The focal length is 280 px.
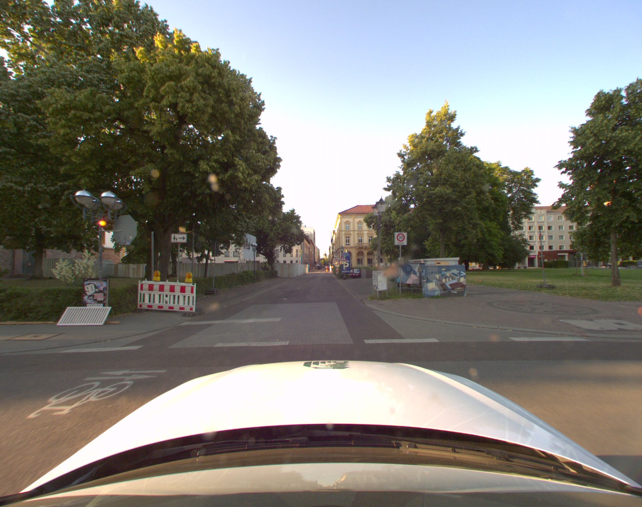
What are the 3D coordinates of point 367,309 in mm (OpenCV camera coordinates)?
(1664, 2009, 9903)

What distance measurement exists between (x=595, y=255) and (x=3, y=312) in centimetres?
2453

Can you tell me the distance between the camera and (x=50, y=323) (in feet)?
25.5

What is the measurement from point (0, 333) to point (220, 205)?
310 inches

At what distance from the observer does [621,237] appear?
44.0ft

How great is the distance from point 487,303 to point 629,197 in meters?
9.24

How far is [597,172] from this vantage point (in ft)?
41.5

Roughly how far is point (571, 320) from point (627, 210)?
29.6 ft

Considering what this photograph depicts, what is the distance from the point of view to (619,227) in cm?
1408

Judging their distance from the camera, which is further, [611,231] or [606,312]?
[611,231]

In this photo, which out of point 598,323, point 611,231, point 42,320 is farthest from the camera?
point 611,231

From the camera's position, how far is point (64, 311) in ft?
26.5

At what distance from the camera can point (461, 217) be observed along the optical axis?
22.4m

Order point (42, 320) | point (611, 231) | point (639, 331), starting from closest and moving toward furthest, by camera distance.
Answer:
point (639, 331) < point (42, 320) < point (611, 231)

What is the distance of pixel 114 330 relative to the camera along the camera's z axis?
23.5 feet

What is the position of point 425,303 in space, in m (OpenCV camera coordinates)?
(4.05, 1.92, 10.63)

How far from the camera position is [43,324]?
303 inches

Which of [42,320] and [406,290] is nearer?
[42,320]

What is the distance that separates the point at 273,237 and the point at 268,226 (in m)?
1.74

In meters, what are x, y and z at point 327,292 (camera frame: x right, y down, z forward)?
(0.39, 2.47, 17.61)

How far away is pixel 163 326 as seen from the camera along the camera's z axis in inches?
306

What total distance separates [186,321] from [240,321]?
1.85 metres
